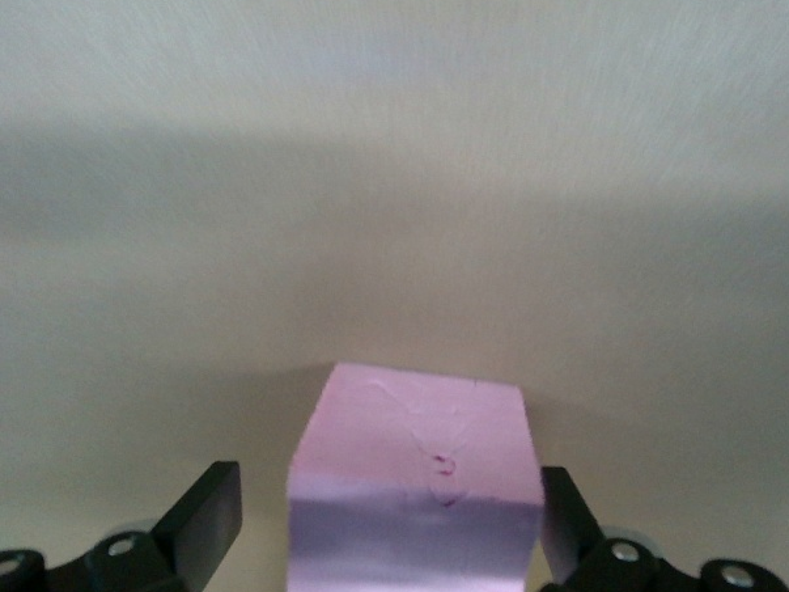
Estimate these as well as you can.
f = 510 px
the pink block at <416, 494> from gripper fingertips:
4.8cm
